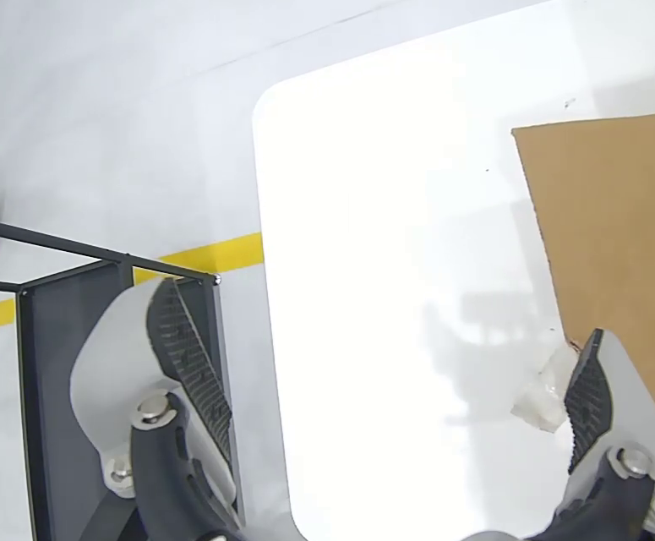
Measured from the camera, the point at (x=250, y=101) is 136 cm away.
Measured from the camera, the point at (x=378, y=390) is 45 cm away.
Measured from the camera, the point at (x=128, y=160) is 150 cm away.
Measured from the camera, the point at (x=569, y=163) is 25 cm away.
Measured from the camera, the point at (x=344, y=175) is 51 cm away.
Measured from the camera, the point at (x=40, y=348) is 106 cm away.
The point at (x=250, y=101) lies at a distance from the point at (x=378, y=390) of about 117 cm.
